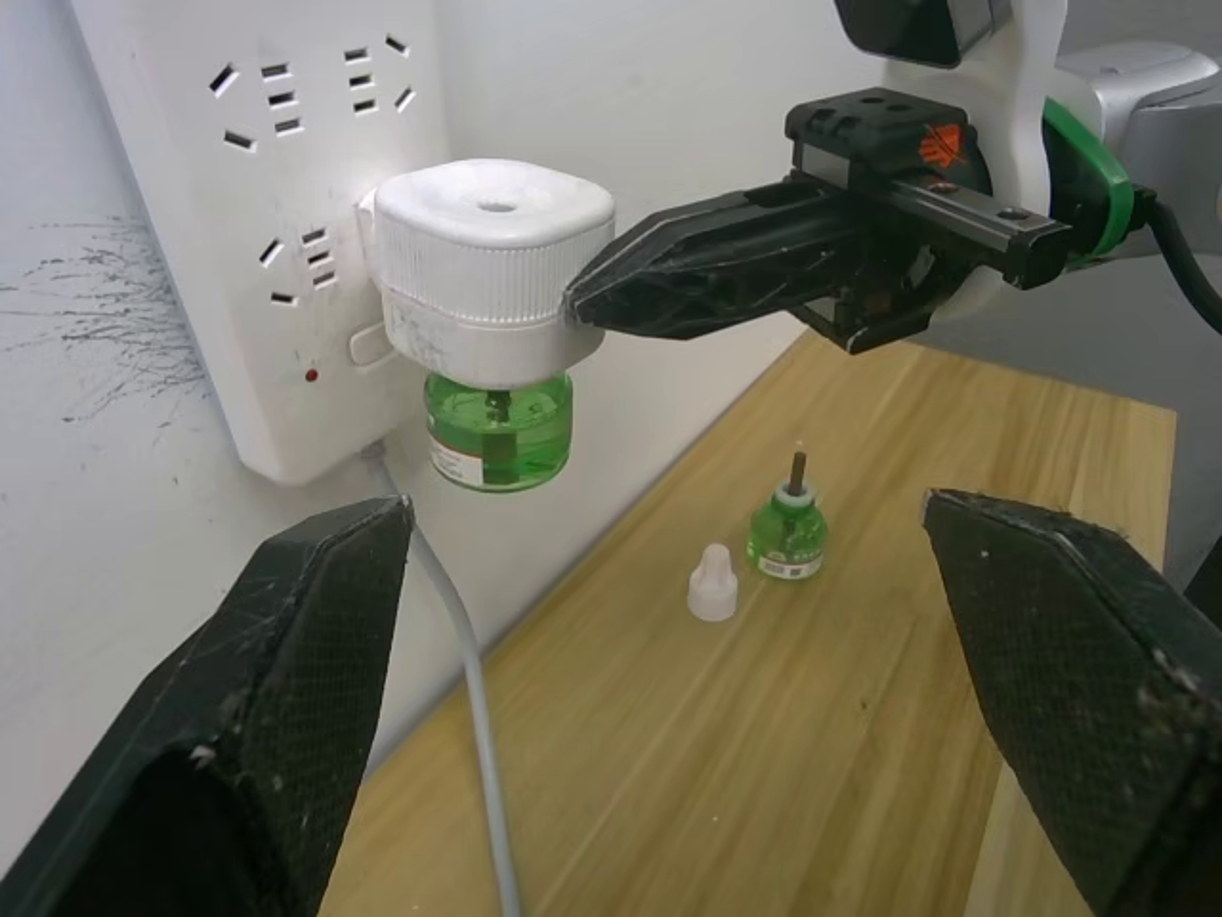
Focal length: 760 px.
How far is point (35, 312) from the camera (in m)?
0.17
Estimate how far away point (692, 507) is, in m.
0.47
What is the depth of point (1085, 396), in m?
0.56
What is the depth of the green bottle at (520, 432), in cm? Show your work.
True size ≈ 3.8 cm
Opposite edges: (430, 434), (572, 432)
Size in pixels = √((572 − 430)² + (434 − 432)²) = 142 px
Distance = focal length × true size ÷ size in pixels = 760 × 3.8 ÷ 142 = 20.3 cm
